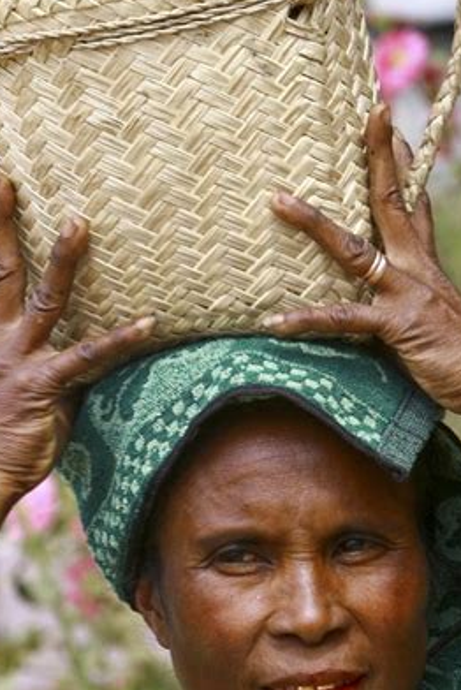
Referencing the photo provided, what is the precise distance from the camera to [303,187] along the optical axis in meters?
3.99

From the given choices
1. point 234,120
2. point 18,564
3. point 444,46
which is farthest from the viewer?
point 444,46

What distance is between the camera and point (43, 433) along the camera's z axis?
13.8 ft

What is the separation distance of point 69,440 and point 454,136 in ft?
10.8

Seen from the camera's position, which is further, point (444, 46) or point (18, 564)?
point (444, 46)

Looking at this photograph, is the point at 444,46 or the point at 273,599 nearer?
the point at 273,599

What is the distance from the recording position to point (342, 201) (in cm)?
404

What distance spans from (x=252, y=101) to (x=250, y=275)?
212mm

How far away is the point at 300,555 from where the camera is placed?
13.3 ft

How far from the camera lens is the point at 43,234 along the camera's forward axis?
4142 mm

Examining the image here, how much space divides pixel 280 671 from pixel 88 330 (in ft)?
1.59

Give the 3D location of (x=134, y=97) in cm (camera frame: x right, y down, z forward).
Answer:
(-10, -27, 394)

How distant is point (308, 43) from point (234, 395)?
0.40m

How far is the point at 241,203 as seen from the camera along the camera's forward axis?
3.97m

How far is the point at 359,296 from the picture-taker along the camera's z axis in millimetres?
4110

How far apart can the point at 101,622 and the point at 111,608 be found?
0.16 meters

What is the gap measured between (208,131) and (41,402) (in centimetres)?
44

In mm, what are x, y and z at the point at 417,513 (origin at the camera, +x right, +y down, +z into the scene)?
(227, 203, 4341)

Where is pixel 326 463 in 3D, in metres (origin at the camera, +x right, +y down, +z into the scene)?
(0.11, 0.14, 4.10)

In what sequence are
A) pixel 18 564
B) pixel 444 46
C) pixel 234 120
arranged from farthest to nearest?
pixel 444 46, pixel 18 564, pixel 234 120

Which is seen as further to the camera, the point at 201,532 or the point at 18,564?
the point at 18,564

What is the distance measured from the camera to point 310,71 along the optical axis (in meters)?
3.95

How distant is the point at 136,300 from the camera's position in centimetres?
409
